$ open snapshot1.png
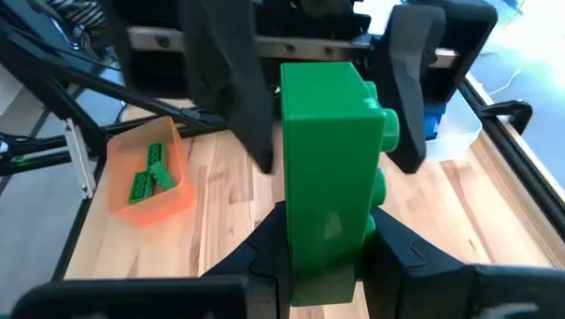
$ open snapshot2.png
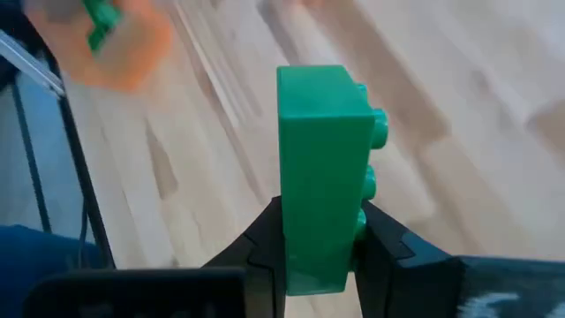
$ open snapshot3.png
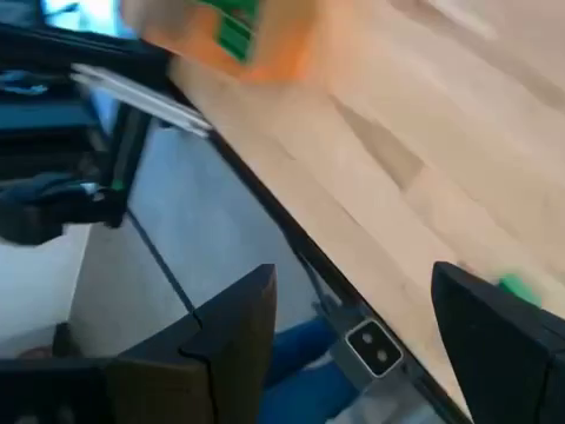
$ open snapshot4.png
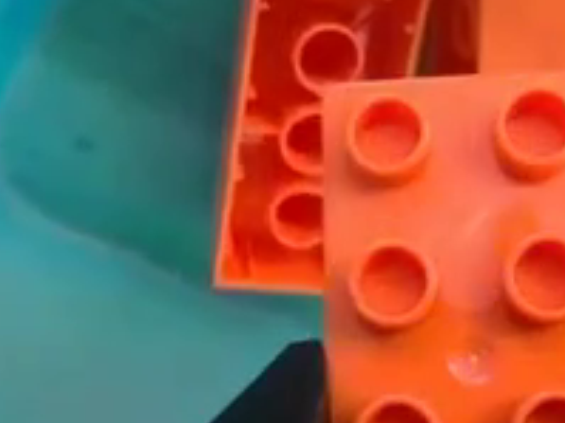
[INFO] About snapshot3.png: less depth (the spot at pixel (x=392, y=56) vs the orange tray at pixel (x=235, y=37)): spot at pixel (x=392, y=56)
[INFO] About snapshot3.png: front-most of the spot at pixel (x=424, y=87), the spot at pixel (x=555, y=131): spot at pixel (x=555, y=131)
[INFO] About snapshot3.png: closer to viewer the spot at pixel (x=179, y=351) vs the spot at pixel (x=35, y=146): spot at pixel (x=179, y=351)
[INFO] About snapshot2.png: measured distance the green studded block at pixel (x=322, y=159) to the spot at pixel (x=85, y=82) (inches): 14.6
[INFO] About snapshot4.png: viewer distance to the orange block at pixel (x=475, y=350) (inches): 3.7
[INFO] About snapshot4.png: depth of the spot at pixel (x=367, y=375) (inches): 3.7
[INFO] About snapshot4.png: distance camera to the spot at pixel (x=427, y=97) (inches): 3.9
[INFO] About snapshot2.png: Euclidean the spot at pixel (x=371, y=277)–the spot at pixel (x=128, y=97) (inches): 16.0
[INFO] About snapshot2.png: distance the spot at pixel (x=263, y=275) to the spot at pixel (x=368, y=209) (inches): 1.7
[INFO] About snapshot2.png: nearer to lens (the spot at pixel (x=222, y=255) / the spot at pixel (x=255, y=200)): spot at pixel (x=222, y=255)
